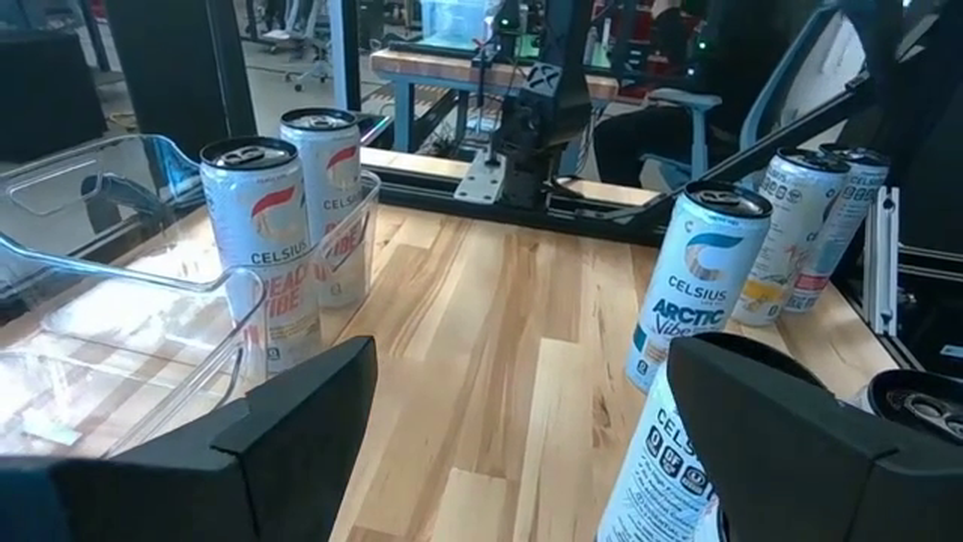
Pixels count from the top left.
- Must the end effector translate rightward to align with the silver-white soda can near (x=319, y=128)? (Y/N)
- N.
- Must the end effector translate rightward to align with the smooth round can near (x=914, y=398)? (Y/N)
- Y.
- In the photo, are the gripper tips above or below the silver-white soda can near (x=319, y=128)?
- Below.
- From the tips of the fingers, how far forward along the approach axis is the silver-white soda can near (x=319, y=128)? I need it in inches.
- Approx. 10.5 in.
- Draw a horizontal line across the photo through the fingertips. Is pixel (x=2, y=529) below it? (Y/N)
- Y.
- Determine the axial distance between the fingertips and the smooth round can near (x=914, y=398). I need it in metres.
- Approx. 0.046 m.
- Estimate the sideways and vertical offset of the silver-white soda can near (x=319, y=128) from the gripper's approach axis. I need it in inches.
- 5.1 in to the left, then 1.4 in up.
